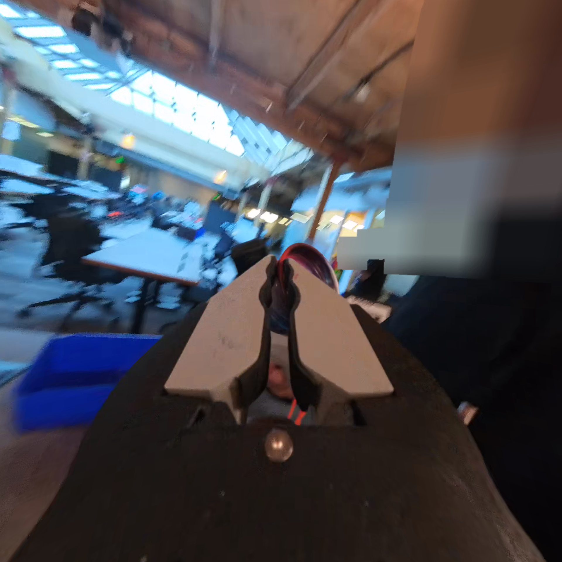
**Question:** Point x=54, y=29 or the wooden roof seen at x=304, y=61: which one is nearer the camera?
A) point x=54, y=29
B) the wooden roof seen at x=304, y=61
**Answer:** B

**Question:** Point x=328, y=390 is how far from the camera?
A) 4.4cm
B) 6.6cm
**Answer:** B

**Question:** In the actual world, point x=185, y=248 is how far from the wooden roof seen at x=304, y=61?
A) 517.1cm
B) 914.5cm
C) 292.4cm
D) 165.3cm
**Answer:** C

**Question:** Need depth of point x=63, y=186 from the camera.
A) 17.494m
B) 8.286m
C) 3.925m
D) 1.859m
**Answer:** C

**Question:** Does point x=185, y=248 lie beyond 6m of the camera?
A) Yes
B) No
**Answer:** B

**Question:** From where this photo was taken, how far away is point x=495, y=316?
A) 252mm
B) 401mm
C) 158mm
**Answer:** A

